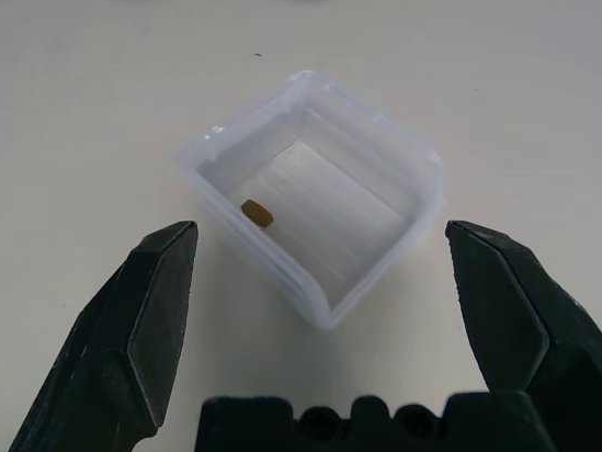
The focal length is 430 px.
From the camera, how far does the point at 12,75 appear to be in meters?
0.291

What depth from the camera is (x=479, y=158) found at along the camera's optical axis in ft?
0.956

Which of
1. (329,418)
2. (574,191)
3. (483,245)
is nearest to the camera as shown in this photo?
(329,418)

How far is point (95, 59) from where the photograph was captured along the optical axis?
0.311 m

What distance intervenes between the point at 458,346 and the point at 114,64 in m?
0.298

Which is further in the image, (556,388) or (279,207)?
(279,207)

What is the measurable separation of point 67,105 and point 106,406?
0.868 ft

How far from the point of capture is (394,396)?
0.651 feet

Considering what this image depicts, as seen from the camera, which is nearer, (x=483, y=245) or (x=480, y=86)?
(x=483, y=245)

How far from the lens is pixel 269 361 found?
20.1cm

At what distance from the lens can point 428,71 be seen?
345 millimetres

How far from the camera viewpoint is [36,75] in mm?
294

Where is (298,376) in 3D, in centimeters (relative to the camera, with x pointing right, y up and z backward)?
(-0.1, -6.9, -19.9)

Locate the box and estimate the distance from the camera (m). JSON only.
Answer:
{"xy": [310, 195], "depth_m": 0.259}

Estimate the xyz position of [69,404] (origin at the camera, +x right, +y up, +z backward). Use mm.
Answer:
(-37, -28, -67)

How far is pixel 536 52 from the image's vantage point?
0.380m

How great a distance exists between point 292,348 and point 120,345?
138mm
